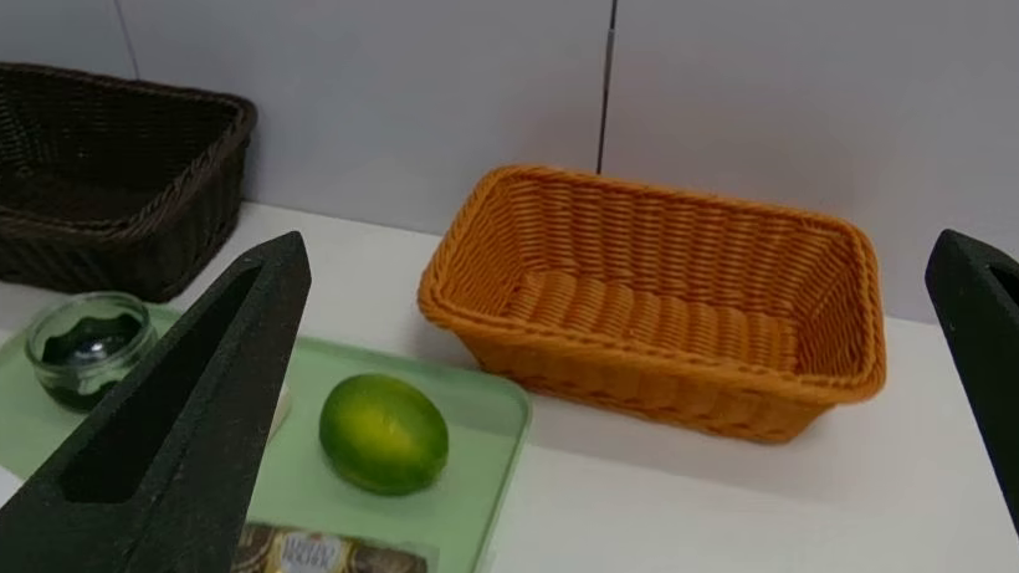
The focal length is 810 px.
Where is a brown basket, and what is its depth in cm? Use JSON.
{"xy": [674, 307], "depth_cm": 62.7}
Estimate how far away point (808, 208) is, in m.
0.605
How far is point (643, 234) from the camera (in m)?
0.624
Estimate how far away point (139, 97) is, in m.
0.668
